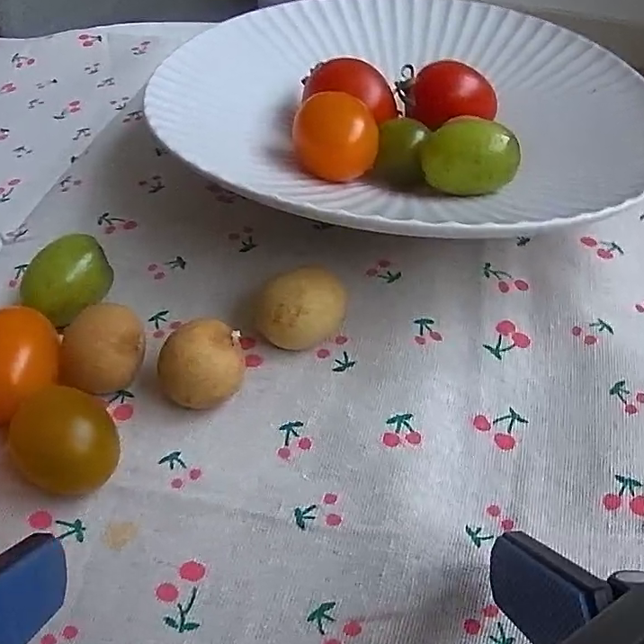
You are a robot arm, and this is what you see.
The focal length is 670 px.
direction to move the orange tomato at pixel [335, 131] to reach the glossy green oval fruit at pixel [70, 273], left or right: left
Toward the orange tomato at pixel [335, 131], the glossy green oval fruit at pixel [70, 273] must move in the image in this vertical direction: up.
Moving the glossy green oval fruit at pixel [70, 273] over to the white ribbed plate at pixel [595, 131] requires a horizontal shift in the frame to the right.
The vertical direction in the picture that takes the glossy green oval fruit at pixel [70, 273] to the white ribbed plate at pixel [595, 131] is up.
